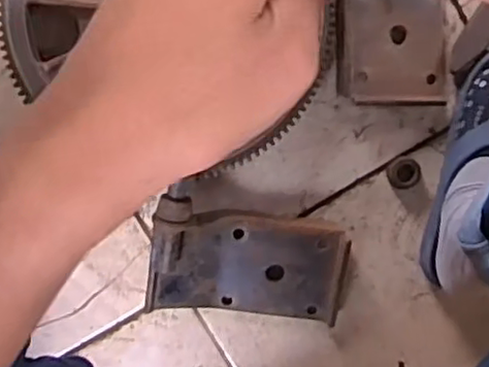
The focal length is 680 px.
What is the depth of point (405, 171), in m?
0.722
